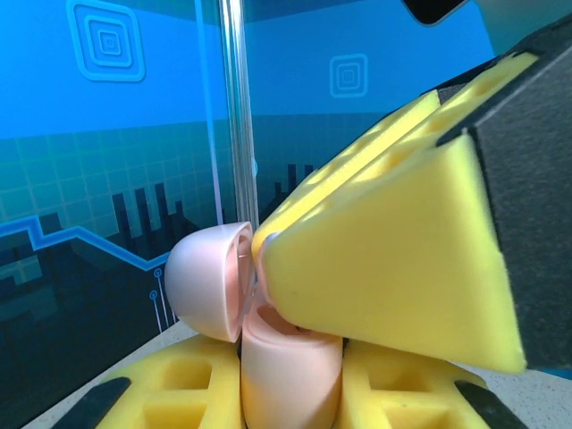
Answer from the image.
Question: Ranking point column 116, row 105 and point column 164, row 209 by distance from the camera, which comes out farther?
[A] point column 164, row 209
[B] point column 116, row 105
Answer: [A]

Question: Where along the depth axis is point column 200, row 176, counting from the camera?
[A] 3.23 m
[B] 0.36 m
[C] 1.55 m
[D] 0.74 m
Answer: [D]

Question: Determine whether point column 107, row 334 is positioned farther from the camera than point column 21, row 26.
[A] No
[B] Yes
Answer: [B]

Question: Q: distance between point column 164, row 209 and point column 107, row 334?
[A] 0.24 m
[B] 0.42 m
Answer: [A]

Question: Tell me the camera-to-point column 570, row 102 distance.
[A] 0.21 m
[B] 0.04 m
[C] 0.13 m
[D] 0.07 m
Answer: [B]

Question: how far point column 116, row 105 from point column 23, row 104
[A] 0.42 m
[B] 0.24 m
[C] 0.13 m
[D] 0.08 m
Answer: [C]

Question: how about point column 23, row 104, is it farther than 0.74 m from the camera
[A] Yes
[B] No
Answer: [B]

